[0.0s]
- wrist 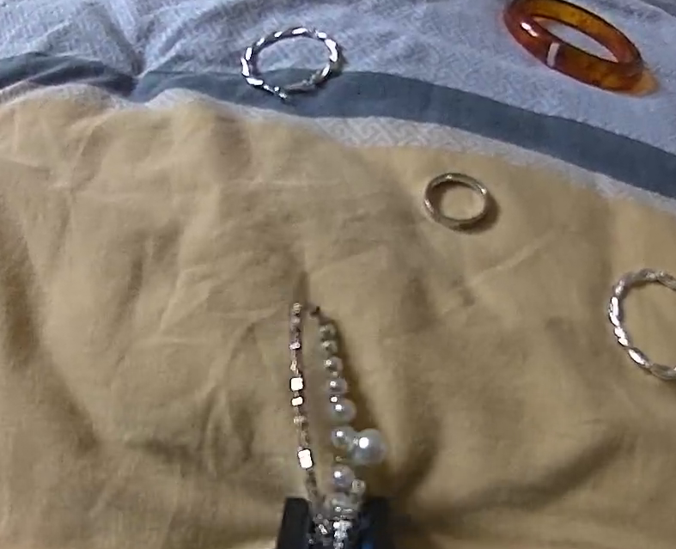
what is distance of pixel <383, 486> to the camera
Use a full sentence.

Measured from the camera, pixel <383, 486> is 11.1 cm away.

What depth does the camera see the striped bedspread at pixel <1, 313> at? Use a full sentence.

The striped bedspread at pixel <1, 313> is at a depth of 13.2 cm.

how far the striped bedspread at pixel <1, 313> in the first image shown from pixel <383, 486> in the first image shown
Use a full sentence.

Measured point to point, the striped bedspread at pixel <1, 313> in the first image shown and pixel <383, 486> in the first image shown are 11.8 cm apart.

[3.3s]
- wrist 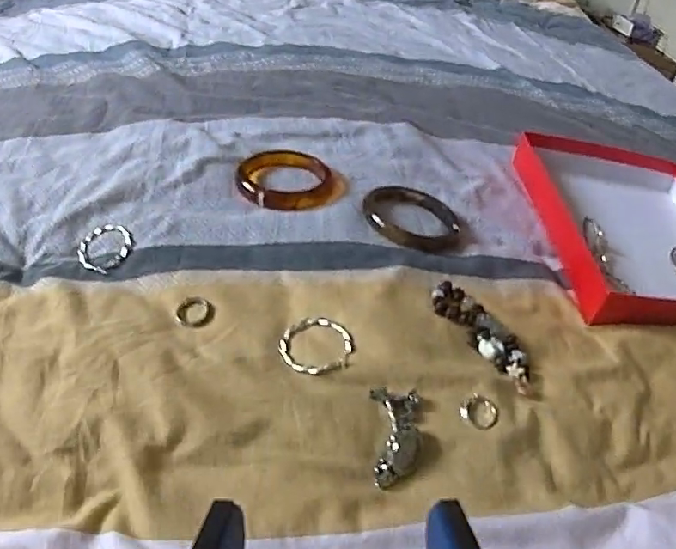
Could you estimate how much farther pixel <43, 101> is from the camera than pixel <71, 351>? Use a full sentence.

The depth offset of pixel <43, 101> relative to pixel <71, 351> is 24.1 cm.

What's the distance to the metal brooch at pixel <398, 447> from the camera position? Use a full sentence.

Seen from the camera, the metal brooch at pixel <398, 447> lies at a depth of 25.4 cm.

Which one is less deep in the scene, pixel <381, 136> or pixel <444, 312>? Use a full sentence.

Of pixel <381, 136> and pixel <444, 312>, the shallower in depth is pixel <444, 312>.

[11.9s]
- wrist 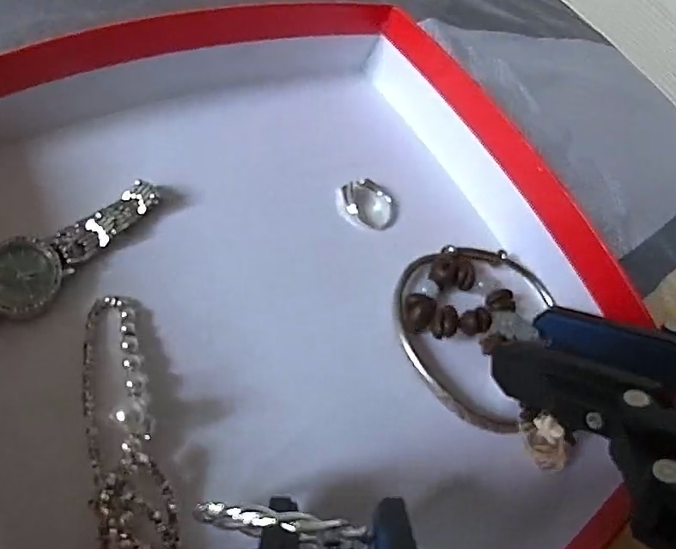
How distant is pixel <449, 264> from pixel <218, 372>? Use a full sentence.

The real-world distance between pixel <218, 372> and pixel <449, 264> is approximately 8.8 cm.

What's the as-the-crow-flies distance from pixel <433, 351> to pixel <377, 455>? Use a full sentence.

Measured in 3D, the distance from pixel <433, 351> to pixel <377, 455> is 4.0 cm.

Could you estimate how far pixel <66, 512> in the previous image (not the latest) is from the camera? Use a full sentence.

Relative to the camera, pixel <66, 512> in the previous image (not the latest) sits at a depth of 21.3 cm.

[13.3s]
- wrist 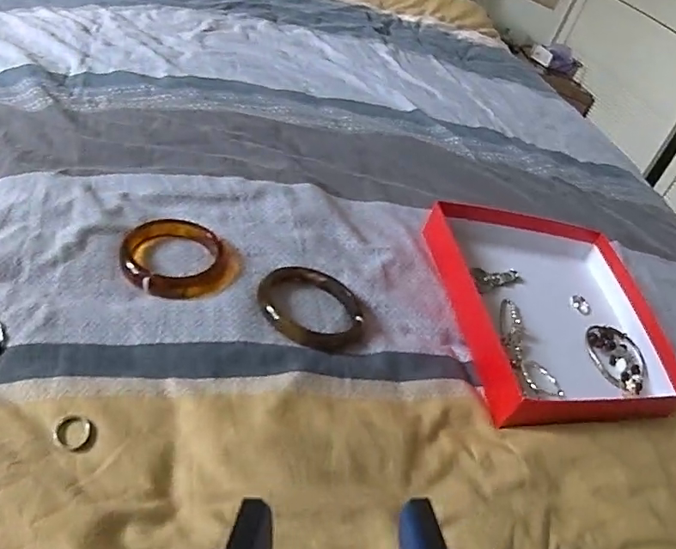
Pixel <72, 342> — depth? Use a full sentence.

The camera sees pixel <72, 342> at a depth of 28.5 cm.

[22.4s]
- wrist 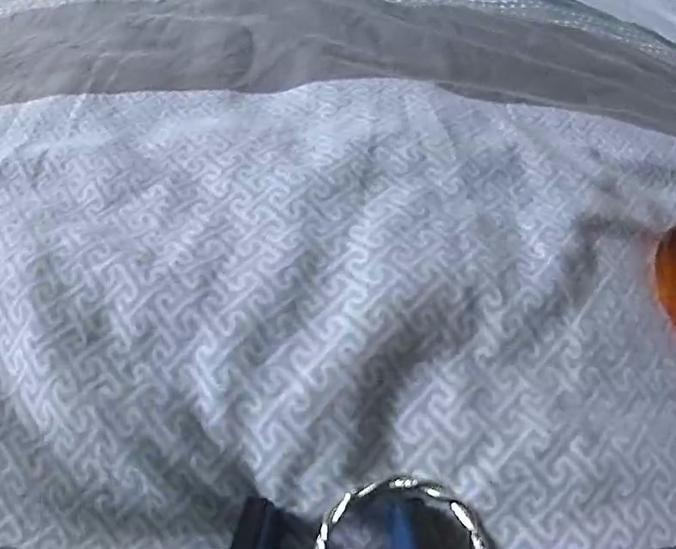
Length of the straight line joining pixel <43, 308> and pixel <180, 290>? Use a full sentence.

Pixel <43, 308> and pixel <180, 290> sit about 3.8 cm from each other.

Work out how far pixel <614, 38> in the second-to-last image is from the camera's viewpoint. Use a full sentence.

From where the picture was taken, pixel <614, 38> in the second-to-last image is about 170.7 cm away.

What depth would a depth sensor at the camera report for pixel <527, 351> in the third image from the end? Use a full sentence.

In camera coordinates, pixel <527, 351> in the third image from the end has a depth of 14.5 cm.

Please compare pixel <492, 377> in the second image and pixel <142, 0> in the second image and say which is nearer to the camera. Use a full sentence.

Between pixel <492, 377> in the second image and pixel <142, 0> in the second image, the one more in the foreground is pixel <492, 377> in the second image.

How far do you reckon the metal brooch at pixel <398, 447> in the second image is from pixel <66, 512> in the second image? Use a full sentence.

Measured point to point, the metal brooch at pixel <398, 447> in the second image and pixel <66, 512> in the second image are 17.1 cm apart.

